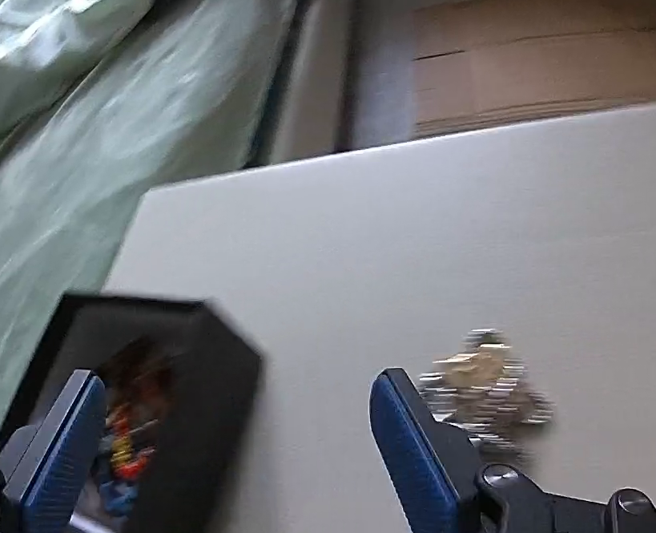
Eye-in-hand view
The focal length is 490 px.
measured depth of pixel (149, 423): 21.0 cm
depth reading for pixel (577, 458): 16.6 cm
foreground pick, pixel (251, 239) vs pixel (423, 377): pixel (423, 377)
less depth (pixel (499, 341) vs pixel (449, 105)): pixel (499, 341)
depth to pixel (641, 241): 20.1 cm
distance between pixel (641, 241) and pixel (577, 458): 10.4 cm
distance between pixel (251, 239) and pixel (499, 341): 16.0 cm
